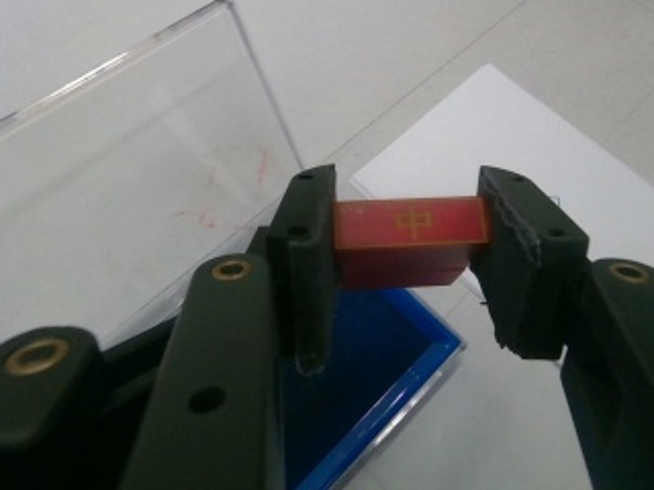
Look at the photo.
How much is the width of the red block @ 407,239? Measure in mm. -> 34
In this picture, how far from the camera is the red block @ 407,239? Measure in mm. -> 96
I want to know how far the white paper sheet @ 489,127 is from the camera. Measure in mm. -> 228
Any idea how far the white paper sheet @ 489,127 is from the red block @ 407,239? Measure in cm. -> 15.3
